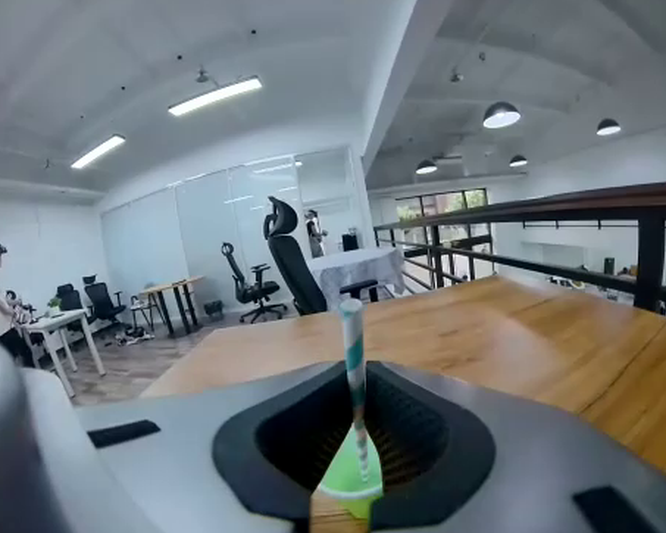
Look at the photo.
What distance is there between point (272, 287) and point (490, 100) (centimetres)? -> 576.8 cm.
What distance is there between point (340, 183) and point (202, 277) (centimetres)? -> 278.3 cm.
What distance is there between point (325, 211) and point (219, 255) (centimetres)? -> 207.7 cm.
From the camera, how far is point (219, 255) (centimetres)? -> 366.3 cm.
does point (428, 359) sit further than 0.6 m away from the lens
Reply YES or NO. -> NO.
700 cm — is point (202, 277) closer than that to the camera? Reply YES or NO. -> YES.
